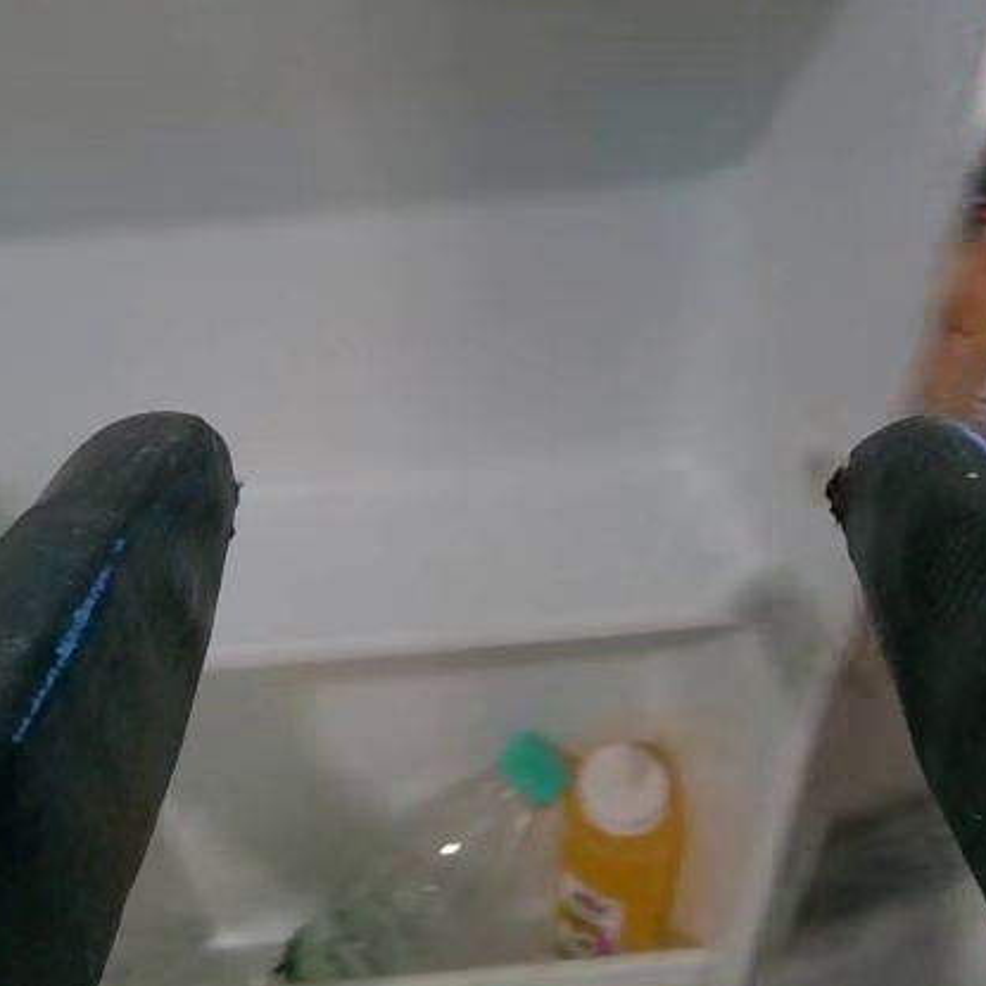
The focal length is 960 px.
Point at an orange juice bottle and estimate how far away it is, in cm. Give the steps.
Location: (618, 849)
Opposite edges: (561, 845), (685, 850)
Size in pixels = √((685 − 561)² + (850 − 845)²) = 124 px
True size ≈ 5.4 cm
Depth = focal length × true size / size in pixels = 960 × 5.4 / 124 = 41.8 cm
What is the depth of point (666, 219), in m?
0.264
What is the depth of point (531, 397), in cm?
30.2
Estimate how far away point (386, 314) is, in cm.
28.3
